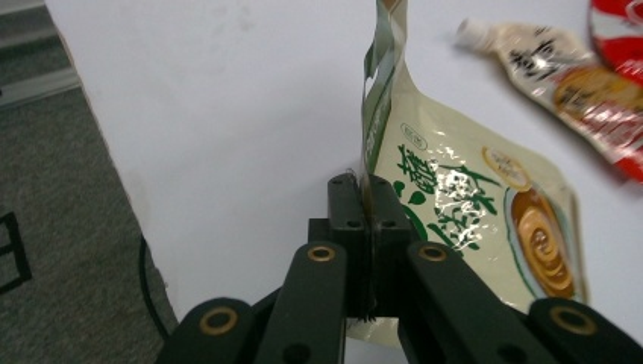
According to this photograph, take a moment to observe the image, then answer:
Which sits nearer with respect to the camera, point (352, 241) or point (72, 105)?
point (352, 241)

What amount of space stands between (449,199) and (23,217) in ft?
3.746

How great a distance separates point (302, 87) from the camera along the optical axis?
22.5cm

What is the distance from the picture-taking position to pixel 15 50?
1175 millimetres

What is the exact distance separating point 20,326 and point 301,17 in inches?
38.40

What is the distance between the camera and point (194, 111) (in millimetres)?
205

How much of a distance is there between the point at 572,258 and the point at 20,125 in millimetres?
1401

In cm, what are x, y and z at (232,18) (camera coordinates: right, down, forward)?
(-7.0, -12.9, 25.9)

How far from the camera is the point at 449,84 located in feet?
0.784

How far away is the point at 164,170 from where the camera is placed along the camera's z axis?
18.1 cm

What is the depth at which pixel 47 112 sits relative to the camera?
106.4cm

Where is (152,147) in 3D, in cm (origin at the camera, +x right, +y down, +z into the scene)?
(-9.7, -1.9, 18.8)

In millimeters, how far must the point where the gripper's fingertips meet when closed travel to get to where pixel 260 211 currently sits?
74

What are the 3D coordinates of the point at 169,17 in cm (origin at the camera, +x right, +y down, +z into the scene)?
(-11.8, -12.8, 25.4)

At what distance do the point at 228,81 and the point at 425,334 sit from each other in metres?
0.202

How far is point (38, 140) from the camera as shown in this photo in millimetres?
1013

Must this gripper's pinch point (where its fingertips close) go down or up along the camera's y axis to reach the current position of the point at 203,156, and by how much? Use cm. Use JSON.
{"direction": "up", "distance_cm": 2.1}

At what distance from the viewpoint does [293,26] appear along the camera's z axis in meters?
0.261

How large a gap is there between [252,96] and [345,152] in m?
0.073

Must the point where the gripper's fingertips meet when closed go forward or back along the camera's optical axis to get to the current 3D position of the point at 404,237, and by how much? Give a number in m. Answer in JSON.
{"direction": "back", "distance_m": 0.033}

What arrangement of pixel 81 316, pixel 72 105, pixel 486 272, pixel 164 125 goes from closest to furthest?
pixel 486 272, pixel 164 125, pixel 81 316, pixel 72 105

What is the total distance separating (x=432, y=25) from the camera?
27.8 centimetres

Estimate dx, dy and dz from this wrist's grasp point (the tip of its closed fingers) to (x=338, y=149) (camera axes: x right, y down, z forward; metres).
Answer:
(0.000, -0.026, 0.086)

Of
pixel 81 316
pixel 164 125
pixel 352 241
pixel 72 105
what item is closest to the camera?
pixel 352 241

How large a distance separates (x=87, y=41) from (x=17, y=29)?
1328 millimetres

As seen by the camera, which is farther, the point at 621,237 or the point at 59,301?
the point at 59,301

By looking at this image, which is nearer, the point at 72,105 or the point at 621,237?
the point at 621,237
